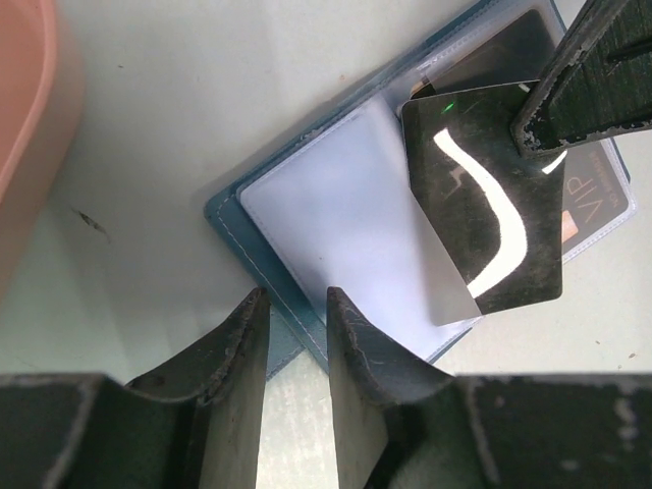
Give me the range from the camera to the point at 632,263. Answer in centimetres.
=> The depth is 21.4 centimetres.
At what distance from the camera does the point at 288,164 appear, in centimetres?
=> The camera is 14.5 centimetres from the point at 288,164.
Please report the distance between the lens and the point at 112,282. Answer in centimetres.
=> 13.5 centimetres.
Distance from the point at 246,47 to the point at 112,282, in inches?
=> Estimated: 3.4 inches.
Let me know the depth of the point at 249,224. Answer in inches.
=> 5.7 inches or so.
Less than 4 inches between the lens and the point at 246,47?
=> no
